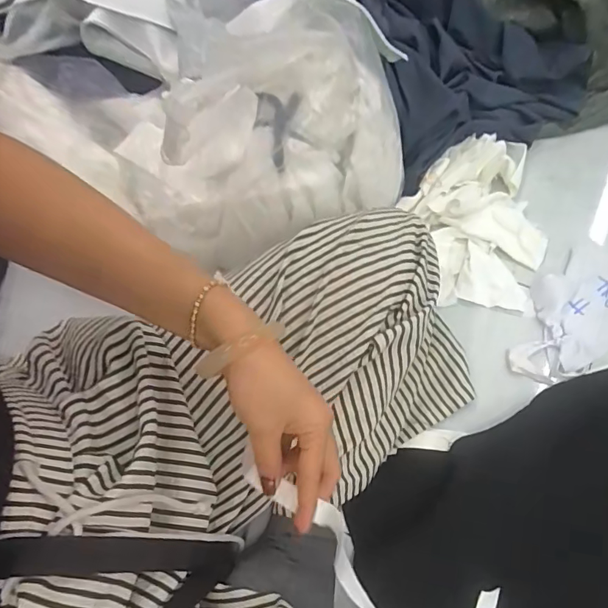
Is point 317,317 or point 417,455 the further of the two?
point 417,455

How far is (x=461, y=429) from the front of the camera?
512 millimetres

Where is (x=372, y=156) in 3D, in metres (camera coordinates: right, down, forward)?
(0.090, -0.172, 0.594)

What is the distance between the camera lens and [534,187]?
0.692m

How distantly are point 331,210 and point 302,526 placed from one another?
0.367 meters

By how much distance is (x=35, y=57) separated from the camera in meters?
0.564

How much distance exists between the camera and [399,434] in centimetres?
51.8

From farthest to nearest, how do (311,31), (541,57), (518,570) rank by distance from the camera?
(541,57) > (311,31) > (518,570)

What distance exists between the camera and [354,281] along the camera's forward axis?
46.6cm

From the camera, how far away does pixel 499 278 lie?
623 mm

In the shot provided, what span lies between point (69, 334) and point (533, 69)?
0.734 metres

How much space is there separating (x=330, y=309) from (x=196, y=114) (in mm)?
196

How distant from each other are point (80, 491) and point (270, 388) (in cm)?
15.0

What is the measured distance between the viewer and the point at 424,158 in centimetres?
69.2

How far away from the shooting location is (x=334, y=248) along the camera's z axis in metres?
0.481

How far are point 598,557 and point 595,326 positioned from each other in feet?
0.990

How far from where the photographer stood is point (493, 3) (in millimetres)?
785

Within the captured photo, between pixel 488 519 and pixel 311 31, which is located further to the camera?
pixel 311 31

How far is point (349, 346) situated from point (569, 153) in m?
0.546

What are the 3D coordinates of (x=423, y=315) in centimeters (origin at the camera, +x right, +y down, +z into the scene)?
(12.7, 1.4, 47.3)

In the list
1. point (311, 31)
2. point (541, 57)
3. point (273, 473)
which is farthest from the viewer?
point (541, 57)

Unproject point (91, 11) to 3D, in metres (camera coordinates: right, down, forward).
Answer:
(-0.203, -0.286, 0.575)

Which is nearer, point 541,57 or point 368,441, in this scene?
point 368,441
